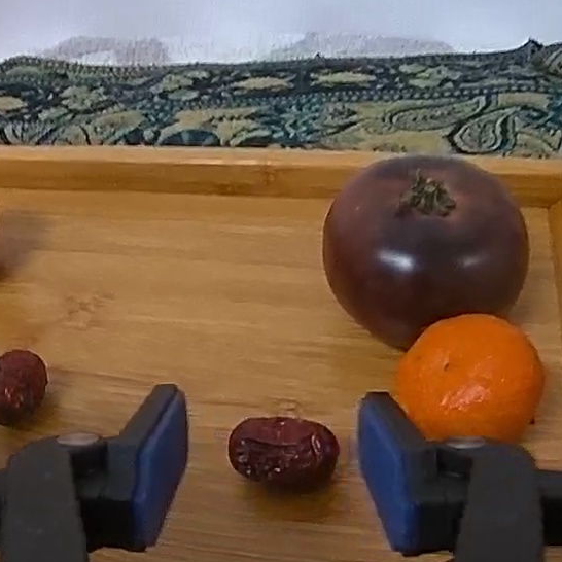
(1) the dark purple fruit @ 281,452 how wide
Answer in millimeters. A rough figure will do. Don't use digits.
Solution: nineteen millimetres
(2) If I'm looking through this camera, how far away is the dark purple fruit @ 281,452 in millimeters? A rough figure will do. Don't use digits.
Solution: one hundred ninety-one millimetres
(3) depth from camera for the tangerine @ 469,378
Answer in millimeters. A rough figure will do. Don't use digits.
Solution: one hundred eighty-seven millimetres
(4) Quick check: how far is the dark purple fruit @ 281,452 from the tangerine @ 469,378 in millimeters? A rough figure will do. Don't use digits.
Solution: fifty-two millimetres
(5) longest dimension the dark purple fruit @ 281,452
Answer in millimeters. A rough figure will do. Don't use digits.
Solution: twenty-eight millimetres
